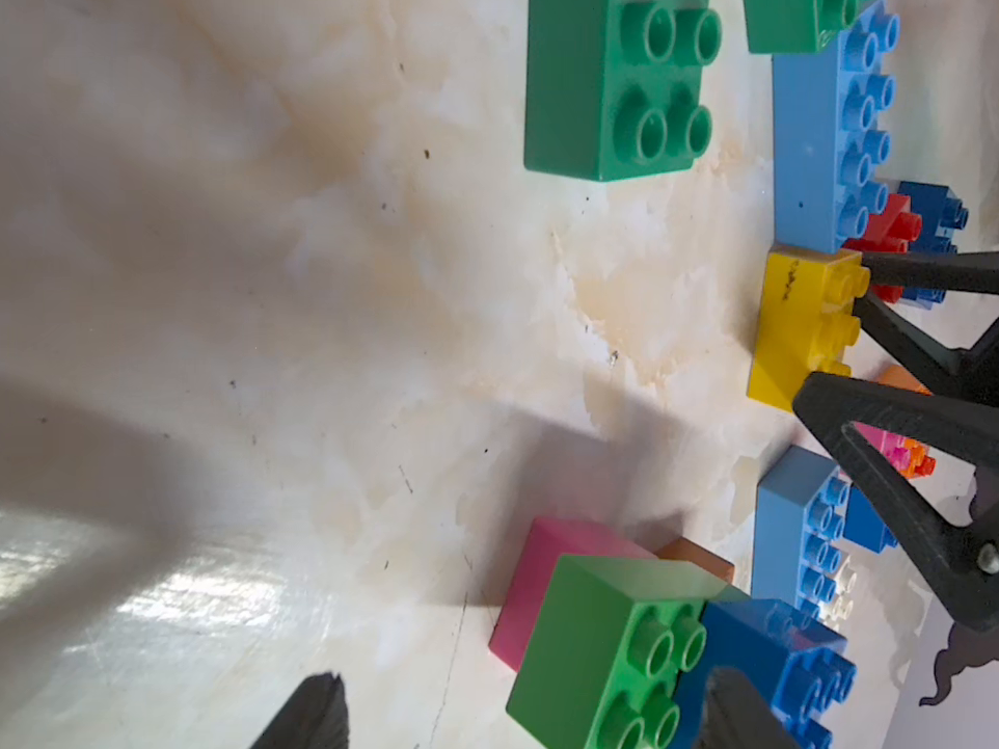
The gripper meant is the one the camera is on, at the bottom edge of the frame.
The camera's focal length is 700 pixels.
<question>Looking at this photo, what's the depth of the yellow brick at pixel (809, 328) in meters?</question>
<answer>around 0.218 metres</answer>
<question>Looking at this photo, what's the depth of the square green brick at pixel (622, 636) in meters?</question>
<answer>around 0.126 metres</answer>
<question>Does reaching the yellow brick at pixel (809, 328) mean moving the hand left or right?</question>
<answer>right</answer>
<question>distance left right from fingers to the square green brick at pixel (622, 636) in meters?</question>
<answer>right by 0.020 metres</answer>
